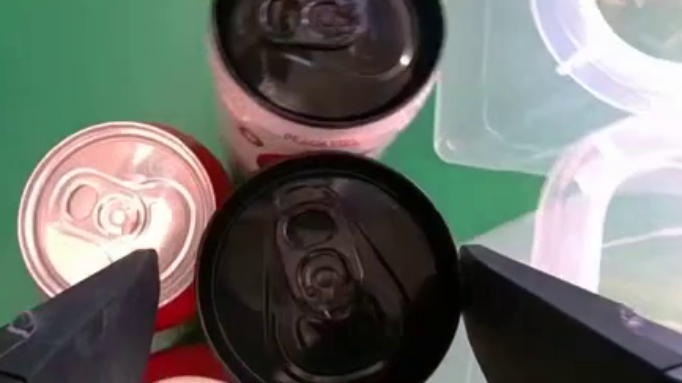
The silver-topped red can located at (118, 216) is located 0.06 m from the end effector's fingertips.
